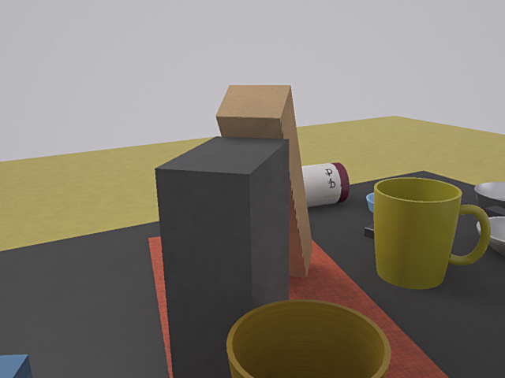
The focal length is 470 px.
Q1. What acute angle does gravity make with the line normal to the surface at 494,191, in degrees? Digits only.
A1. 72

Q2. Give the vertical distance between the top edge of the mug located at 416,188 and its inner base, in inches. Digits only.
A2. 3.7

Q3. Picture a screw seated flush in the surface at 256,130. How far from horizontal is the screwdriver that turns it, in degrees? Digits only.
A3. 31

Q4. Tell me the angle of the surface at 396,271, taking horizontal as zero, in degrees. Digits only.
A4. 83

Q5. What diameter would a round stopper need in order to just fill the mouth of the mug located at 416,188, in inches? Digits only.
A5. 3.3

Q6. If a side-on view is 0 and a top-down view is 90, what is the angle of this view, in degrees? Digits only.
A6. 17

